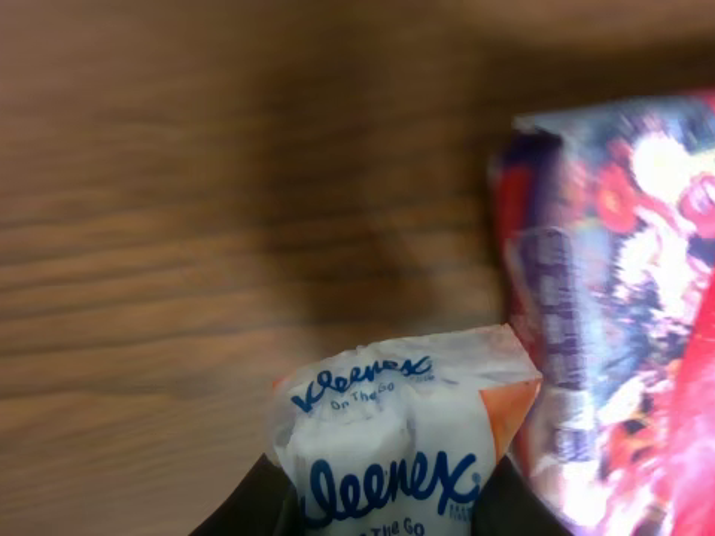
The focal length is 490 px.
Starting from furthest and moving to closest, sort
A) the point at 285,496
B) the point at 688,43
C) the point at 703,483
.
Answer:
the point at 688,43 → the point at 703,483 → the point at 285,496

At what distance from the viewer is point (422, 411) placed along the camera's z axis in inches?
2.71

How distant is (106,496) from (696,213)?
207 mm

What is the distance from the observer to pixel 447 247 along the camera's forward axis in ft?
0.55

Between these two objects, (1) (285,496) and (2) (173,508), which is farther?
(2) (173,508)

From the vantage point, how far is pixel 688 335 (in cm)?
10.8

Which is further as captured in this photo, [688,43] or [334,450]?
[688,43]

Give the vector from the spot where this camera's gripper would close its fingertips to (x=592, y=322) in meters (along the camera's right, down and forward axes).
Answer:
(0.052, -0.021, 0.014)

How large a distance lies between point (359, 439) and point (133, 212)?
0.452 ft

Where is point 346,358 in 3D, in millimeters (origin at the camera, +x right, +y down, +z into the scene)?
(-2, 15, 81)

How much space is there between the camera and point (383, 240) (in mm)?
169

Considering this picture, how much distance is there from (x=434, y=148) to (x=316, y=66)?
0.162 ft

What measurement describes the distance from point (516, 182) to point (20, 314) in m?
0.17

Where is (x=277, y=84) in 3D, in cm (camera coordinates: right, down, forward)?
(-2.7, -6.3, 16.8)

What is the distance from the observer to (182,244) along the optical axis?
0.17m

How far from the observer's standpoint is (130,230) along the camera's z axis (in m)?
0.17

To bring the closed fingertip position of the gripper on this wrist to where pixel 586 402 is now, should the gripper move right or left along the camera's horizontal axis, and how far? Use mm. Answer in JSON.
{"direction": "right", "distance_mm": 52}

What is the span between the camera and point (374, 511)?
6.7cm

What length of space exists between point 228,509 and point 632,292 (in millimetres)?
94

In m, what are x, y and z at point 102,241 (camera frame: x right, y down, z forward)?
(-0.090, -0.009, 0.173)

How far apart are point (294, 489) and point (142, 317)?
0.13 m

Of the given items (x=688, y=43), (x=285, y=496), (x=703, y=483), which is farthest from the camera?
(x=688, y=43)

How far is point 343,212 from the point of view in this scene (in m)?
0.17

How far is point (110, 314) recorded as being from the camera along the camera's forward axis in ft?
0.57

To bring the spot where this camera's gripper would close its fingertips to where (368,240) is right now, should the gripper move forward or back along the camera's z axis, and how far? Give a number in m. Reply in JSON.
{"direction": "forward", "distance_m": 0.074}

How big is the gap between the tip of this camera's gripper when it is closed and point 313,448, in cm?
2.9
